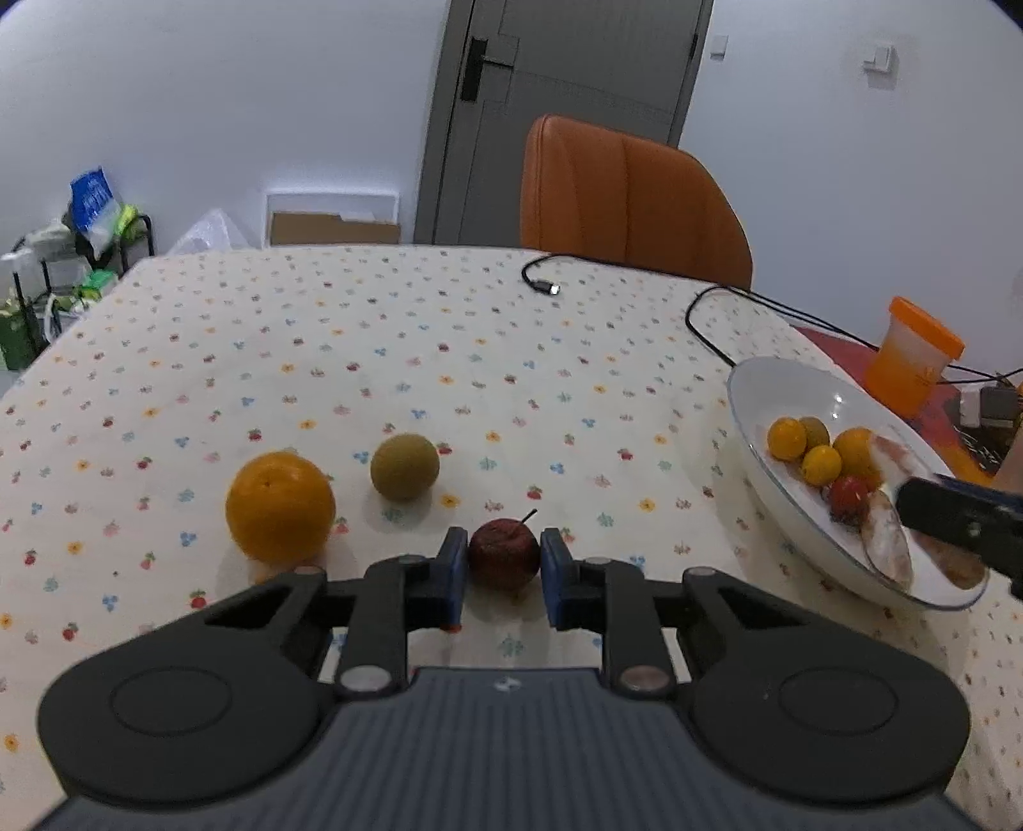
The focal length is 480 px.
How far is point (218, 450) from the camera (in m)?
0.186
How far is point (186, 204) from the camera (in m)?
1.244
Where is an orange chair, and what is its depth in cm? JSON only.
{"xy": [627, 199], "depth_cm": 62.8}
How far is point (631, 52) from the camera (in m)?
1.216
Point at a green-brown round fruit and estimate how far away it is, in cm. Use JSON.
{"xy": [405, 465], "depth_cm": 17.7}
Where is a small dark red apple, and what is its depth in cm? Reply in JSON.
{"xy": [504, 551], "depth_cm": 14.6}
